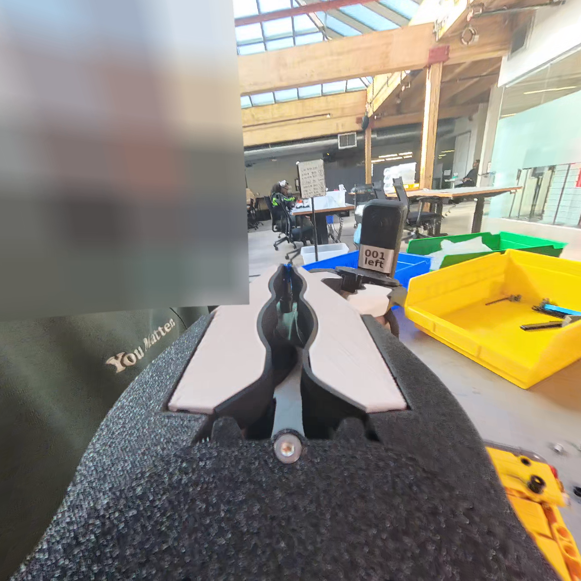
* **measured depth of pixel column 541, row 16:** 367.4 centimetres
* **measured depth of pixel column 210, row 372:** 7.2 centimetres
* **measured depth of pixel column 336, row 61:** 422.5 centimetres
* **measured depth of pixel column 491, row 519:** 4.5 centimetres
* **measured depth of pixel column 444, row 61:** 412.9 centimetres
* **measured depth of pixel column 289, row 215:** 396.2 centimetres
